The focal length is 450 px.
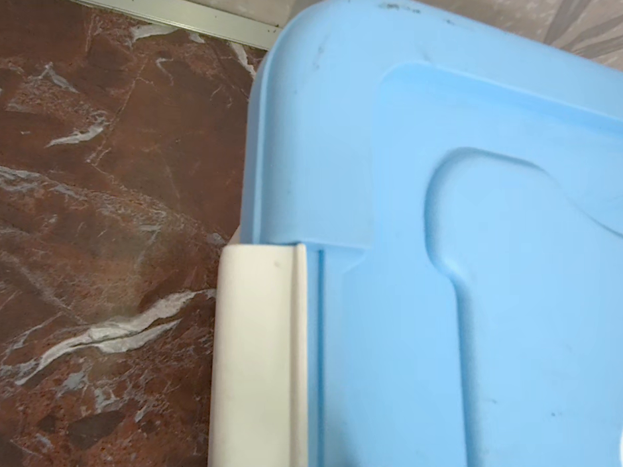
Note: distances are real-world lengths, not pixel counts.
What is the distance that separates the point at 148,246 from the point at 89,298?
4.2cm

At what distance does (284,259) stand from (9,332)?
0.652 feet

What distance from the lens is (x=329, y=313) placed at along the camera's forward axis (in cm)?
10.0

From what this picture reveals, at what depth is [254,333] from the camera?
93mm

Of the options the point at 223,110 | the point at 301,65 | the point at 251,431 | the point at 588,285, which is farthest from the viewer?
the point at 223,110

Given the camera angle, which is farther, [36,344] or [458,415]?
[36,344]

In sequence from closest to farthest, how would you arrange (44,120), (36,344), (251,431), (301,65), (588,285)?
(251,431)
(301,65)
(588,285)
(36,344)
(44,120)

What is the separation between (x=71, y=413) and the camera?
0.22 meters

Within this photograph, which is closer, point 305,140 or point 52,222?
point 305,140

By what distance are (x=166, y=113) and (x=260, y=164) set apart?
202 mm

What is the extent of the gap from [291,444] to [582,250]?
108 millimetres

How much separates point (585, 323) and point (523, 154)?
5.0 centimetres

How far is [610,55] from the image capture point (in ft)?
1.37

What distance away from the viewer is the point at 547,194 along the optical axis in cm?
14.1

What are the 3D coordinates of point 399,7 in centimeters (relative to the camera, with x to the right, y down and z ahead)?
(2.4, -5.8, 12.7)

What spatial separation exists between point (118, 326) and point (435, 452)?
19.4cm

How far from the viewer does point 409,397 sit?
10.7cm

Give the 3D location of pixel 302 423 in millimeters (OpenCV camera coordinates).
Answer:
(-2, 36, 88)

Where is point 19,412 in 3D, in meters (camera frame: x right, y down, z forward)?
(-0.148, 0.085, 0.214)

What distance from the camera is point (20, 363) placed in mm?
219

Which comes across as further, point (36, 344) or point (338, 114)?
point (36, 344)

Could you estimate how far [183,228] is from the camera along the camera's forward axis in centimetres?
27.0

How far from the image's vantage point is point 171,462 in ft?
0.78
